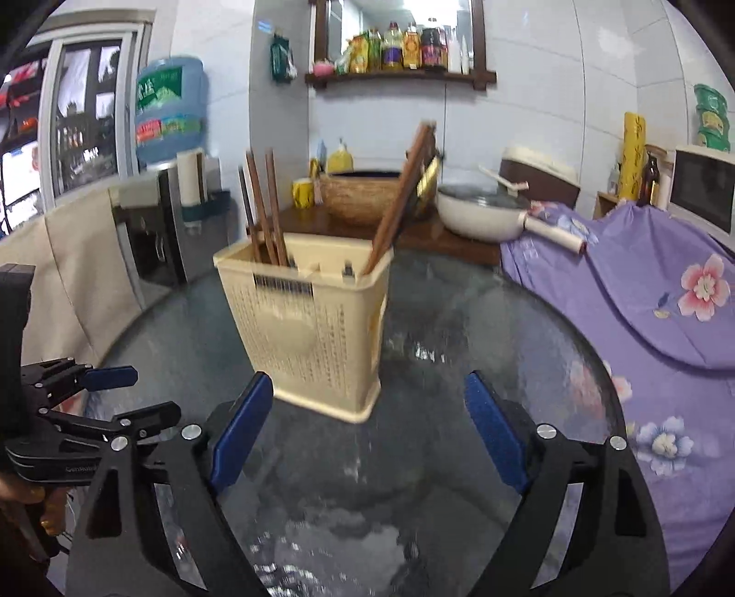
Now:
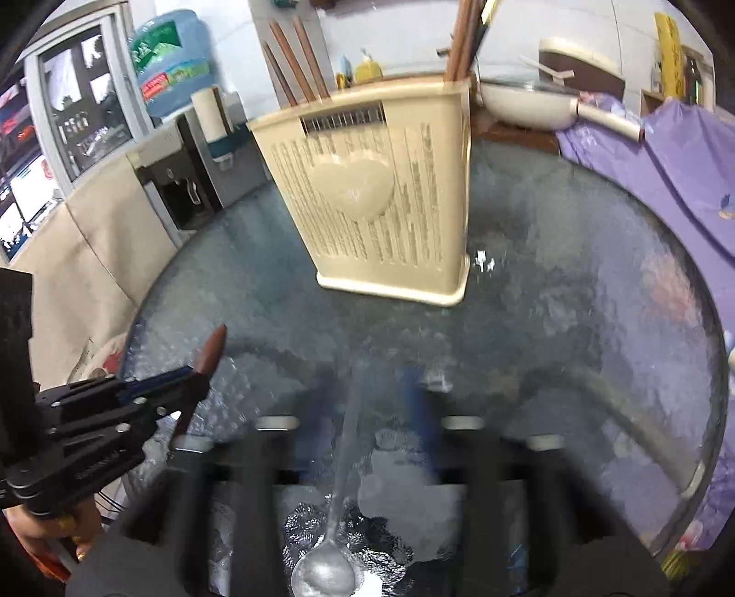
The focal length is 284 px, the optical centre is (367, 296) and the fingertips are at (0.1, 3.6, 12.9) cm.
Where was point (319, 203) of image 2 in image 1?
[260, 331]
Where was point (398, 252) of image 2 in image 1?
[317, 380]
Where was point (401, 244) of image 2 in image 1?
[320, 376]
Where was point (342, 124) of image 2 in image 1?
[282, 287]
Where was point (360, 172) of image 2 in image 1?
[292, 324]
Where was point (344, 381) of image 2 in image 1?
[271, 466]
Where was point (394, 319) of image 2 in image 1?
[312, 425]
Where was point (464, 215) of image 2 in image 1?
[369, 363]
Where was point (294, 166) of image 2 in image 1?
[245, 301]
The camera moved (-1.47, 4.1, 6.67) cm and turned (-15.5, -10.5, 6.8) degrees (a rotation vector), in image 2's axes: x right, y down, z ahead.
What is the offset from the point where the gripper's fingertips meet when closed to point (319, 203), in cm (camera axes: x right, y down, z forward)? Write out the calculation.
Same point in image 1: (260, 331)
Lens distortion: too large to triangulate
Depth ≈ 19.1 cm
Right of the camera ≈ -3.4 cm
Down from the camera ≈ -6.6 cm
From the fingertips = (right, down, depth) - fingertips = (-3.4, -6.6, 19.1) - (0.1, 3.6, 12.9) = (-3.5, -10.2, 6.2) cm
Would the fingertips close on that exact spot? no
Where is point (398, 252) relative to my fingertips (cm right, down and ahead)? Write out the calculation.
Same point in image 1: (317, 380)
Lens distortion: too large to triangulate
Depth ≈ 19.9 cm
Right of the camera = (x - centre x) × depth / focal length = (398 - 367) × 19.9 / 284 = 2.2 cm
Down from the camera = (y - centre y) × depth / focal length = (252 - 296) × 19.9 / 284 = -3.1 cm
From the fingertips = (right, down, depth) - fingertips = (2.2, -3.1, 19.9) - (0.1, 3.6, 12.9) = (2.1, -6.7, 7.0) cm
Would the fingertips close on that exact spot? no
